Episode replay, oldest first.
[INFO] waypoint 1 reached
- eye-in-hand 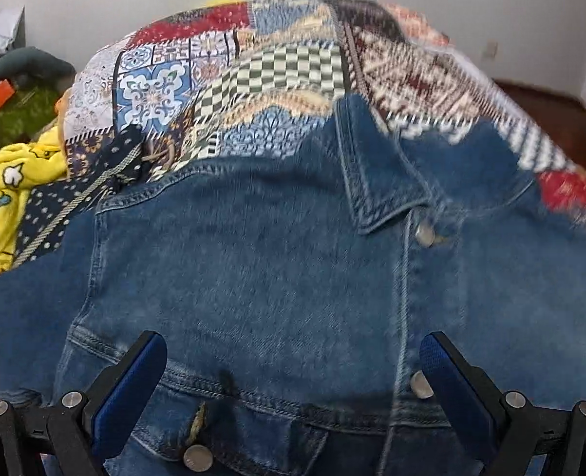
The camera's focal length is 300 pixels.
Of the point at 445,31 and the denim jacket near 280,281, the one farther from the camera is the point at 445,31.
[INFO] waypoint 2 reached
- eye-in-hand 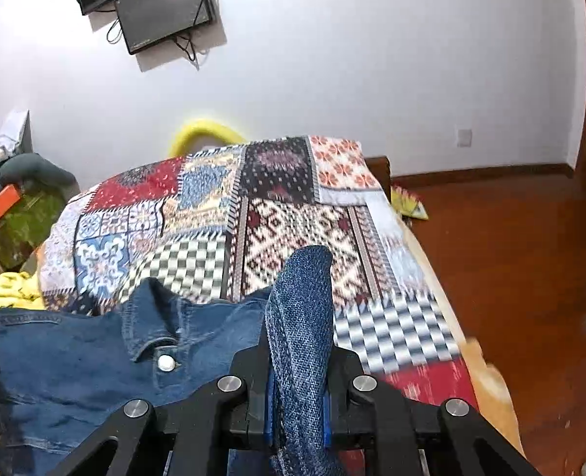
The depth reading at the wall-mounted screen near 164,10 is 846mm.
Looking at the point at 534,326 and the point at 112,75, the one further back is the point at 112,75.
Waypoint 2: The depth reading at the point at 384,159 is 717mm.
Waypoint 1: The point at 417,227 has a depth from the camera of 191mm.
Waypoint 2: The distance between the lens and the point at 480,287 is 911mm.
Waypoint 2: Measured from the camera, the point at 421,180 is 1420mm away.
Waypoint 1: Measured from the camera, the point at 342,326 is 158mm away.
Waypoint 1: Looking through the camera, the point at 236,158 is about 220mm away.
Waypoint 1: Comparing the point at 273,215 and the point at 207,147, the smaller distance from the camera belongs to the point at 273,215.
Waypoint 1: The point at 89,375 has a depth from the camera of 153mm.
